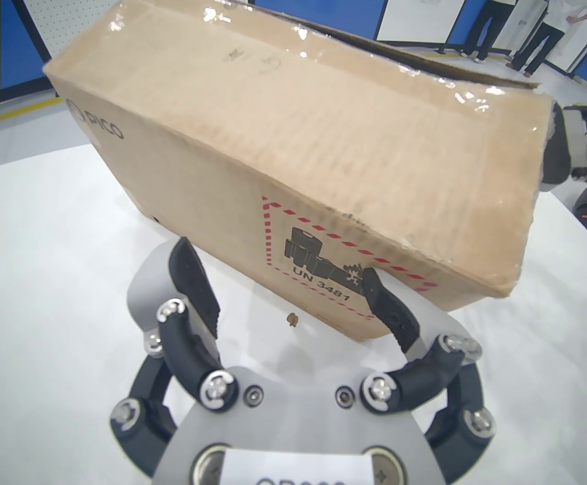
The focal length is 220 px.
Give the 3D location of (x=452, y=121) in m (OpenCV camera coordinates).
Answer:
(0.080, -0.064, 0.110)

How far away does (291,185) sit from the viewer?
0.323 feet

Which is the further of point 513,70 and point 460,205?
point 513,70

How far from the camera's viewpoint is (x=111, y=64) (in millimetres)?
119

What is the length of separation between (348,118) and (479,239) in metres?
0.080

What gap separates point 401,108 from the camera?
0.112 meters

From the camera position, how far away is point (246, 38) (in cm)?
12.9

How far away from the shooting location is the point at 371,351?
21.3 centimetres

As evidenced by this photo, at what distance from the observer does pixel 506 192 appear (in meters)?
0.093

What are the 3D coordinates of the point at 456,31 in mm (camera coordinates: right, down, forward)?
(2147, -2894, 2665)

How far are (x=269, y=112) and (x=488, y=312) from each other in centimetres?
32.9

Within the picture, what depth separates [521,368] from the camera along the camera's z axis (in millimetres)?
230

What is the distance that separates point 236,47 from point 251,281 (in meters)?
0.194

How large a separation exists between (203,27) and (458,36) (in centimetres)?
444.6

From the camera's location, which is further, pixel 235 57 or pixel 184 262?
pixel 235 57

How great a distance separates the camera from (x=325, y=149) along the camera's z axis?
10.1 cm

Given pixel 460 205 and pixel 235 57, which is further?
pixel 235 57

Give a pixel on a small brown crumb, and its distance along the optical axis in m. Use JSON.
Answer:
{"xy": [290, 318], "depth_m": 0.220}
